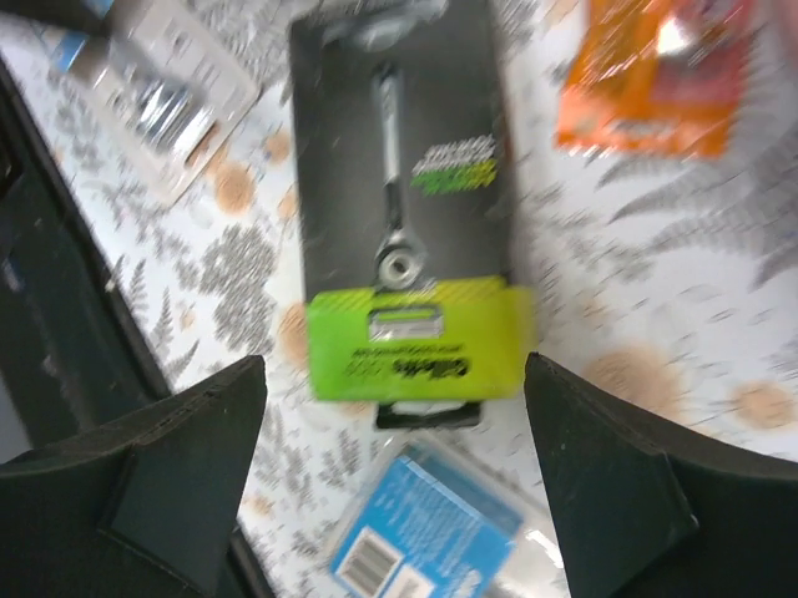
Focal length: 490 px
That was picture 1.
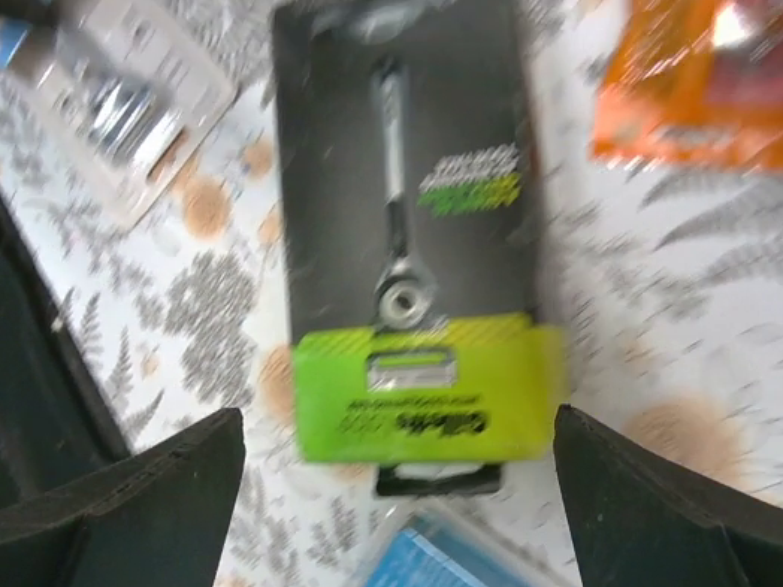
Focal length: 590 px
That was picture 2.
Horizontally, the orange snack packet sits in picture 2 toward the right.
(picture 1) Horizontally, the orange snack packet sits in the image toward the right.
